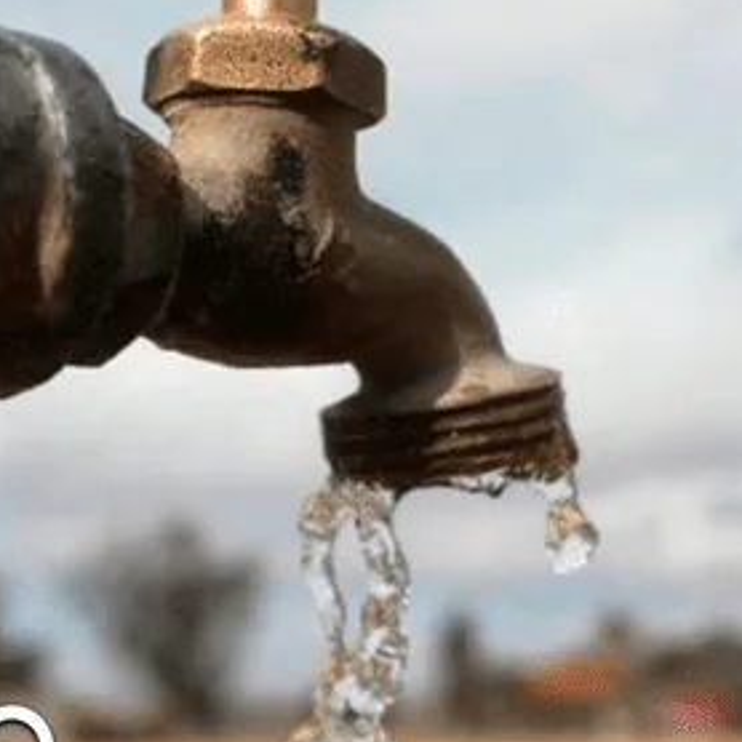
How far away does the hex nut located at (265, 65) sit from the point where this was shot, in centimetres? around 33.0 centimetres
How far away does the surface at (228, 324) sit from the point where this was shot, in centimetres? around 32.7 centimetres
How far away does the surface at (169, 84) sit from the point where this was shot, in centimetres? around 33.6 centimetres
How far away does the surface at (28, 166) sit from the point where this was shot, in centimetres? around 29.0 centimetres
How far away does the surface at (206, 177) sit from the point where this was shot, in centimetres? around 32.2 centimetres
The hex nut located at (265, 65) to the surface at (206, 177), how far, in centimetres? around 1.6 centimetres
